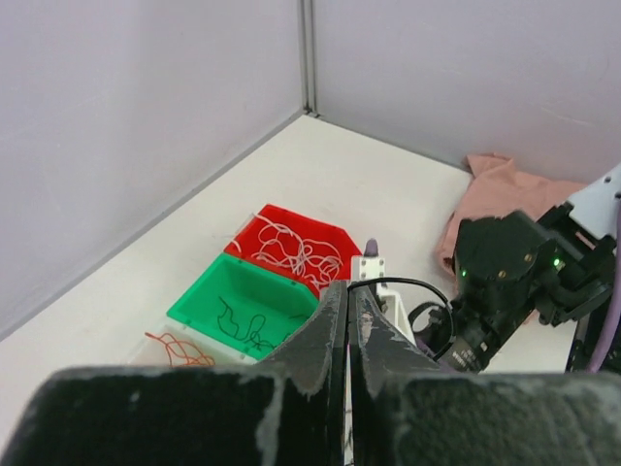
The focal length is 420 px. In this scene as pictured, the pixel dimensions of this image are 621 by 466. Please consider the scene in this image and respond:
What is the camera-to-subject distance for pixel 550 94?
2.435 ft

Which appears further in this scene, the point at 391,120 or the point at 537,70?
the point at 391,120

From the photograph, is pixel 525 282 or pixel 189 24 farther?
pixel 189 24

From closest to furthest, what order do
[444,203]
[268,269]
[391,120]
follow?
[268,269]
[444,203]
[391,120]

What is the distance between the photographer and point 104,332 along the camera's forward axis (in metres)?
0.640

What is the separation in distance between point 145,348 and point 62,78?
37.5cm

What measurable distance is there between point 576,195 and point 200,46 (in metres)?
0.662

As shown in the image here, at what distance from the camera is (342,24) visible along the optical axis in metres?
0.910

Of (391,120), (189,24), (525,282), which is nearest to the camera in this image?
(525,282)

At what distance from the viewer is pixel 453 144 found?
92.6cm

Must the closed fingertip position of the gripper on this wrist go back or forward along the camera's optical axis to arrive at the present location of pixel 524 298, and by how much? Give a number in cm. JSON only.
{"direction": "forward", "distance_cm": 15.9}

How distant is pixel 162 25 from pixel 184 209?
312mm

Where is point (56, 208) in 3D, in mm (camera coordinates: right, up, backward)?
(-372, 36, -656)

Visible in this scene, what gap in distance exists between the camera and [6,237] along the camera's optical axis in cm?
61.4

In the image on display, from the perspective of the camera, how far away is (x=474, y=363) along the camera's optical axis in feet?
1.027

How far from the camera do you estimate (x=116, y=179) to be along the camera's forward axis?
72.2 centimetres

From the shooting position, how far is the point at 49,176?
24.74 inches

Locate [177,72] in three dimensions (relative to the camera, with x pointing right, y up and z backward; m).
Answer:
(-0.224, 0.272, -0.735)

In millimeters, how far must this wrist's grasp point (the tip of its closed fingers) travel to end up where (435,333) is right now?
209

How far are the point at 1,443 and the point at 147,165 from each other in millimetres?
439

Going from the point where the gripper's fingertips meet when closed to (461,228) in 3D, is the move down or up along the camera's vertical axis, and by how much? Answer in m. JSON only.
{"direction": "up", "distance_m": 0.022}

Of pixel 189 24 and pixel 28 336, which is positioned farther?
pixel 189 24

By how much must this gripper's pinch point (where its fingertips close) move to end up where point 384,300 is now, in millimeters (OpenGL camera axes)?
(37, -27, -135)

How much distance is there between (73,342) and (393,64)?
780 mm

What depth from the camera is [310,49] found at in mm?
987

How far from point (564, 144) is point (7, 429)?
994 millimetres

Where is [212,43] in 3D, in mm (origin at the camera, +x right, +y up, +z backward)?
(-173, 341, -773)
